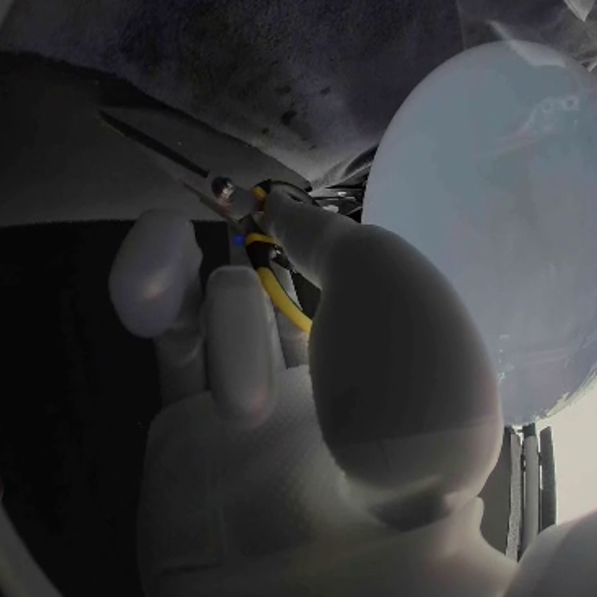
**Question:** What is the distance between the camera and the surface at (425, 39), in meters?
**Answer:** about 0.06 m

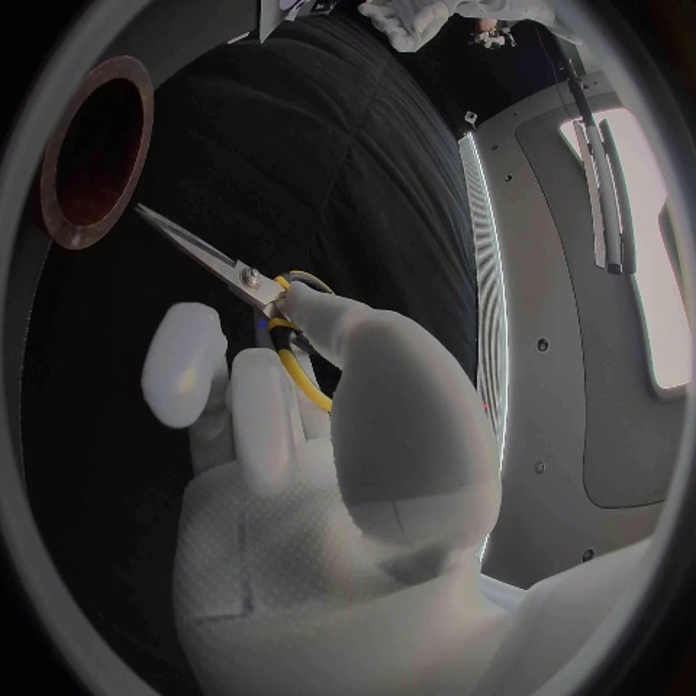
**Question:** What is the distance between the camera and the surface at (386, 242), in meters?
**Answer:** about 0.75 m

